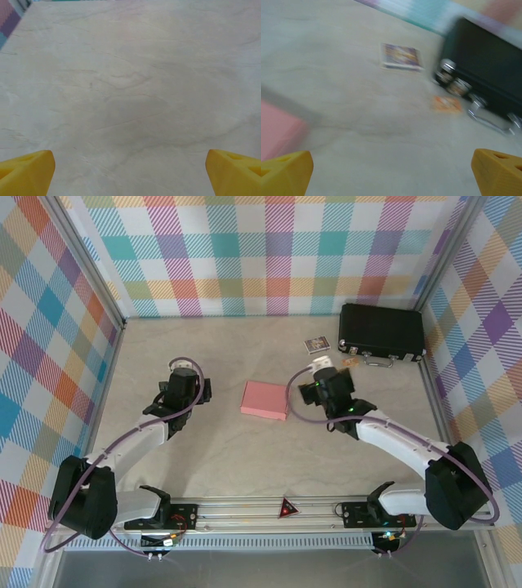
Input: Please tell me the depth of the small orange scrap at pixel column 446, row 103 as seen from the camera. (in inches) Just the number.
Output: 12.5
Input: Tell me the distance from the viewpoint to the metal handle at pixel column 489, row 118. (in inches) Just the number.
Output: 13.6
Input: I want to know how far the small orange scrap at pixel column 446, row 103 is from the metal handle at pixel column 489, row 118. (in inches) Just the number.
Output: 4.4
Input: Please report the distance between the lens and pixel column 499, row 154. (in inches) Just the number.
Output: 3.2
Input: Pixel column 514, row 120 is it farther from camera than pixel column 420, row 173?
Output: yes
